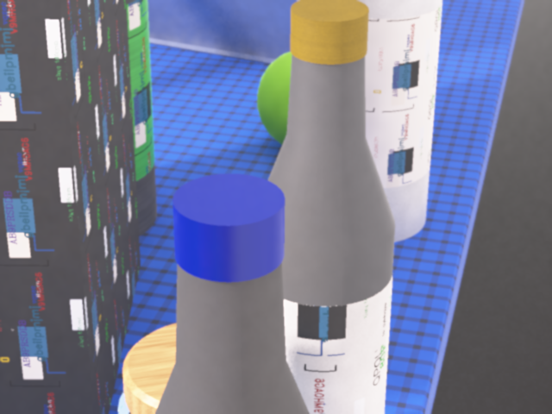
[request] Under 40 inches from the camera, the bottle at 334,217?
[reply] yes
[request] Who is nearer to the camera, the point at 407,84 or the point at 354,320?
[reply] the point at 354,320
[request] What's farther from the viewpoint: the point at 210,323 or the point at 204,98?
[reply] the point at 204,98
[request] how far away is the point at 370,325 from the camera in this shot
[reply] approx. 19.7 inches
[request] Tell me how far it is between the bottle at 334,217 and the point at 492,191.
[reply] approx. 78.8 inches
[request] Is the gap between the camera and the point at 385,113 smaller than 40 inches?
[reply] yes
